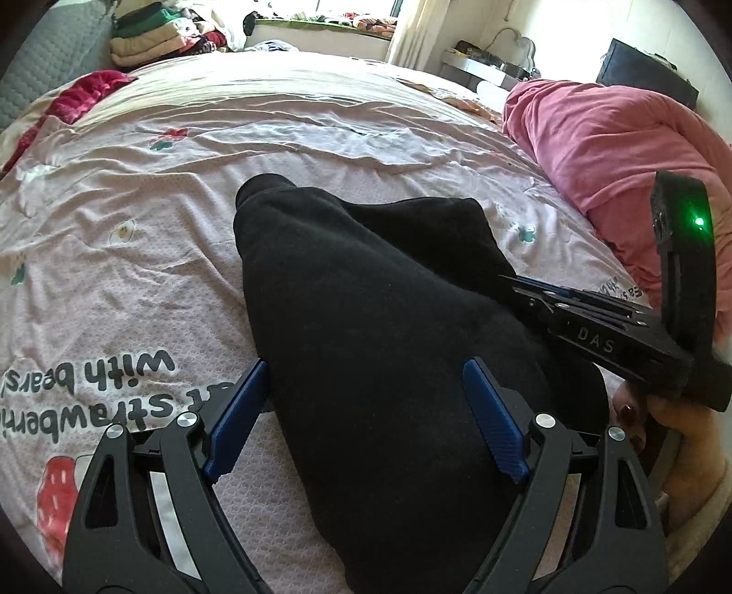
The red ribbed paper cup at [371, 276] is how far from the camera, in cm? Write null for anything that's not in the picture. null
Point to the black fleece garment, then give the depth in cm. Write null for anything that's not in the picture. [366, 320], 12.2 cm
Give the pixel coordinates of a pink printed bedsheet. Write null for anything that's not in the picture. [137, 219]
